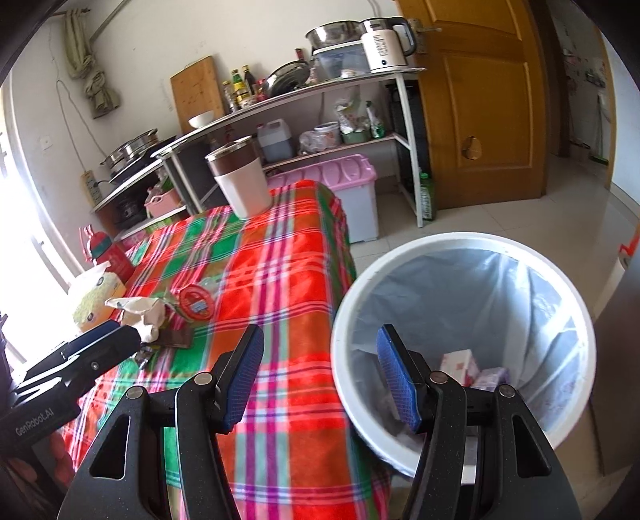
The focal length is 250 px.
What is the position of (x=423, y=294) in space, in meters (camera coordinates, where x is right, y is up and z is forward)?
(0.121, -0.029, 0.265)

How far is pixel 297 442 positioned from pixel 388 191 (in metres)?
1.449

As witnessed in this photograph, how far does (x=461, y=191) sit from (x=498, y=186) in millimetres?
246

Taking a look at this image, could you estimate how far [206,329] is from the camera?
246mm

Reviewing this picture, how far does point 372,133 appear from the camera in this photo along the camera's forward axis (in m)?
1.062

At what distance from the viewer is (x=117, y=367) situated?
232 mm

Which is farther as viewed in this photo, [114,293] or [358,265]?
[358,265]

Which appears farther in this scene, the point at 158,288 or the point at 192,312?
the point at 158,288

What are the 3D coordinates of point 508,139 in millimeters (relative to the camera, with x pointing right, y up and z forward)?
(955, 653, 822)

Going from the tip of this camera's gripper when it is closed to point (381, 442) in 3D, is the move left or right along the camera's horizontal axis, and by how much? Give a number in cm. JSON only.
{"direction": "right", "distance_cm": 3.8}

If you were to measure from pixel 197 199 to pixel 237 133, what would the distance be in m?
0.439

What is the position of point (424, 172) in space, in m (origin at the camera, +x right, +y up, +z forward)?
(0.522, 0.476, 1.067)

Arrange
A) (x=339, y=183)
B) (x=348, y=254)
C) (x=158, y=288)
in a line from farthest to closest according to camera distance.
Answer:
(x=339, y=183), (x=348, y=254), (x=158, y=288)

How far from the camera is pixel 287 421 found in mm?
153

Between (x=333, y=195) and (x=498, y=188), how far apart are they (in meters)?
1.072

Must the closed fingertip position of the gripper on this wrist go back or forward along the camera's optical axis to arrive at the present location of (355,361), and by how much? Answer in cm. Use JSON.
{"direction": "forward", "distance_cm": 5.4}

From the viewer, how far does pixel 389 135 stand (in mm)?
1065

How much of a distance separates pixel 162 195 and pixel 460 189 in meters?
1.460

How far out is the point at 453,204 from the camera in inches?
43.41

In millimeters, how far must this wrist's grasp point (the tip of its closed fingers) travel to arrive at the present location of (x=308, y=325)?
87

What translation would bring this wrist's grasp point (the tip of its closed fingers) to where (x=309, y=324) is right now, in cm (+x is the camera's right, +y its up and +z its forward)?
(-0.9, -1.3, 8.6)

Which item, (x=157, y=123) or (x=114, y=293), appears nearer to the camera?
(x=114, y=293)

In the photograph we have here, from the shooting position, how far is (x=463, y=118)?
81.9cm

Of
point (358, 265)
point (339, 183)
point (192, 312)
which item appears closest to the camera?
point (192, 312)

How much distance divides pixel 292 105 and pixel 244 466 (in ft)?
4.612

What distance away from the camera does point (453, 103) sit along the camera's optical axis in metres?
0.783

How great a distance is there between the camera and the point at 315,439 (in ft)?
0.454
